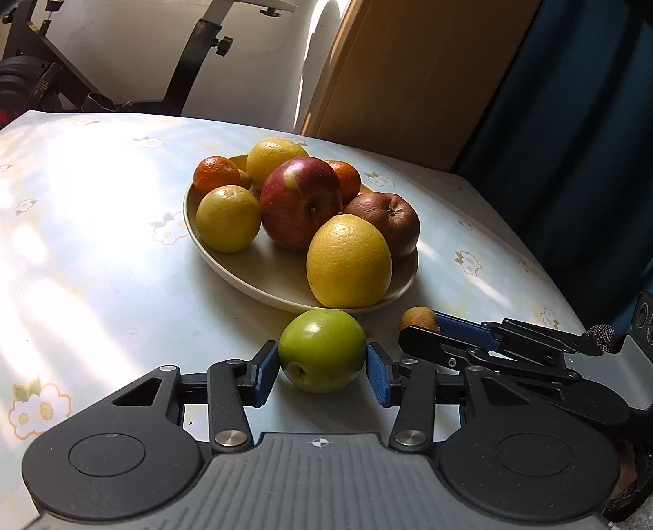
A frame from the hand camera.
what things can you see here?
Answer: there's a plate of mixed fruit, a green apple, a small brown fruit, two grippers, a floral tablecloth, a dark blue curtain and part of an exercise machine.
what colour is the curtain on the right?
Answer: dark blue
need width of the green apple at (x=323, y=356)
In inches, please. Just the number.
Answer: 1.6
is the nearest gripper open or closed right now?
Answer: it's partly open, with its fingers on either side of a green fruit.
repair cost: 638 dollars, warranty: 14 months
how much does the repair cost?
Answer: 638 dollars
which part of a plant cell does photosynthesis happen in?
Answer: the chloroplasts
